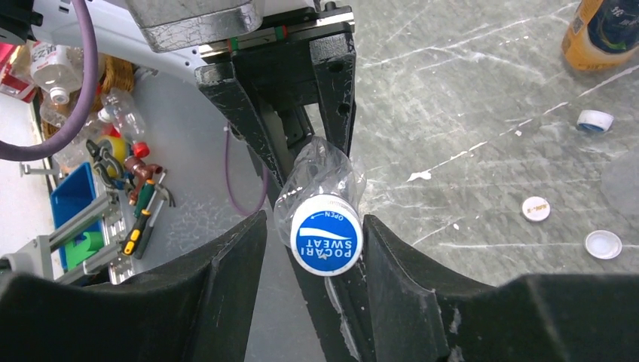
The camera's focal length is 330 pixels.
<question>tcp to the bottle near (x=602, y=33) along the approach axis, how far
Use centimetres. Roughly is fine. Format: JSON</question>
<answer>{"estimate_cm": 23}</answer>
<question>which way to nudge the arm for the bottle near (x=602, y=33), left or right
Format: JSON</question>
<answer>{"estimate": "right"}</answer>
